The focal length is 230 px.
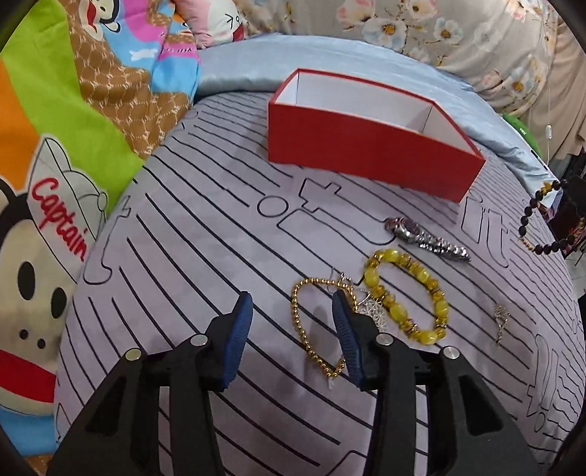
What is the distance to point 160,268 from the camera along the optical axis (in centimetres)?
14.6

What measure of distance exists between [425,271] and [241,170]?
18.8 cm

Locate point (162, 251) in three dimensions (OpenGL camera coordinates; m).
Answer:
(-0.097, -0.010, -0.153)

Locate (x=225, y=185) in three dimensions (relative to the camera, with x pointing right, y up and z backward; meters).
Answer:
(-0.061, 0.048, -0.200)

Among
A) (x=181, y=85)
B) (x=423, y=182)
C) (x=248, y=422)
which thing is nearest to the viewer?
(x=248, y=422)

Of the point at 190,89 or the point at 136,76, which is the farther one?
the point at 190,89

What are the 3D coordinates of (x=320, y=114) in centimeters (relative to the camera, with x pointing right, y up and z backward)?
(2.4, 10.5, -17.7)

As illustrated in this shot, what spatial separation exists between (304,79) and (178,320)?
355 mm

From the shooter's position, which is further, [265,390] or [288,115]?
[288,115]

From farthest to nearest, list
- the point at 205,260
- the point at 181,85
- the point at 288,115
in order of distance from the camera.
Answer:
the point at 181,85, the point at 288,115, the point at 205,260

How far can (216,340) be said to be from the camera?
0.259 feet

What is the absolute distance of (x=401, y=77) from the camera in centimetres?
49.0

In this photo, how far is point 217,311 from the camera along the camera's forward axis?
135mm

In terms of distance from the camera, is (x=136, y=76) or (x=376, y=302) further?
(x=136, y=76)

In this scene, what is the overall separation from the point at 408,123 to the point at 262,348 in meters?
0.386

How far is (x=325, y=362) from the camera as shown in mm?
123

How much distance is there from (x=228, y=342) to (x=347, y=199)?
16.3cm

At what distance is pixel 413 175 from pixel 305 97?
22.4 cm

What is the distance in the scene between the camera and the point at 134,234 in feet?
0.519

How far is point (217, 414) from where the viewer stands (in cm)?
9.7

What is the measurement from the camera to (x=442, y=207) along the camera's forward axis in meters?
0.210

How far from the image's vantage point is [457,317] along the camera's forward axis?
0.464 feet

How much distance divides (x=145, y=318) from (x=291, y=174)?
177mm
